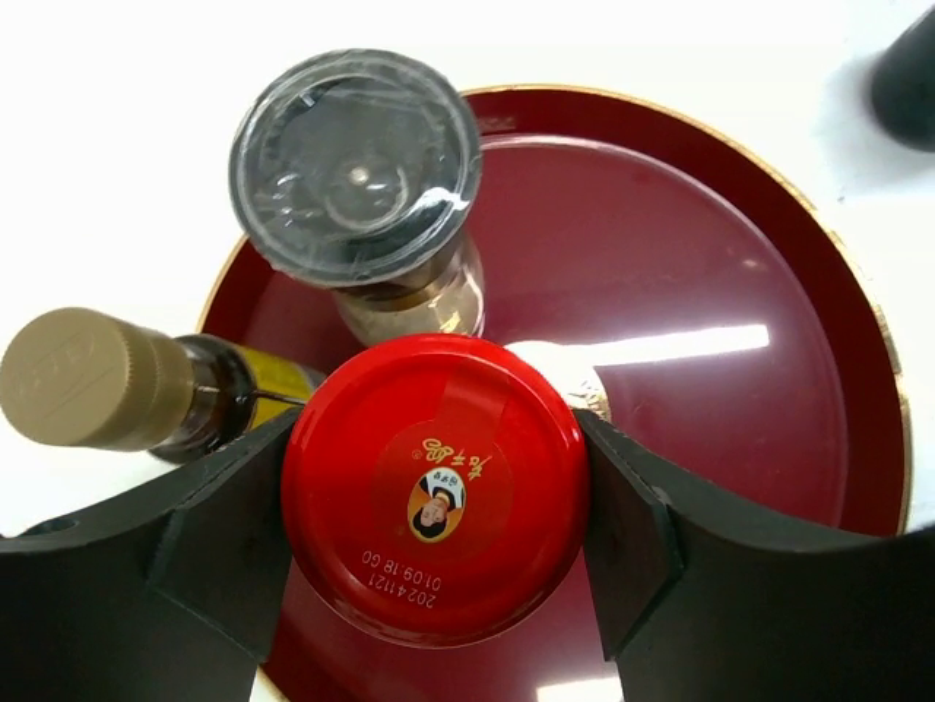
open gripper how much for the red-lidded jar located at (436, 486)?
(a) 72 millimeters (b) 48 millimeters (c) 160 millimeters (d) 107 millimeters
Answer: (b) 48 millimeters
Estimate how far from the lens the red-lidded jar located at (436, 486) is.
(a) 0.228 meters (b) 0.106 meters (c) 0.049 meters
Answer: (b) 0.106 meters
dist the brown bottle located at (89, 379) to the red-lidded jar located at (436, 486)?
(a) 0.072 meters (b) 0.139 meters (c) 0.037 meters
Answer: (a) 0.072 meters
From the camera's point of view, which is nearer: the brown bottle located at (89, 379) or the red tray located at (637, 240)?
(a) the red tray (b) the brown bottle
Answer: (b) the brown bottle
